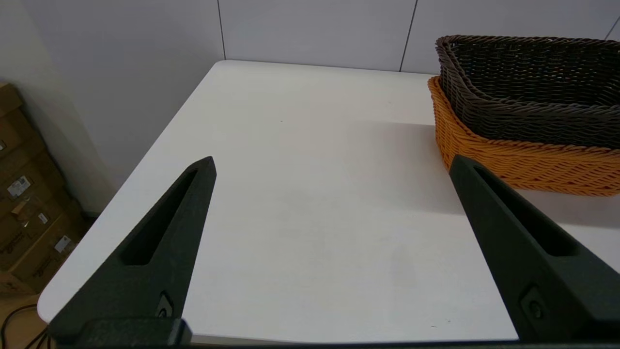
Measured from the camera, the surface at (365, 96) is 0.61 m away.
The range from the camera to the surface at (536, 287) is 0.08 m.
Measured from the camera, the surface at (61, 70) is 0.73 m away.
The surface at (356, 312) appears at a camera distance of 0.28 m.
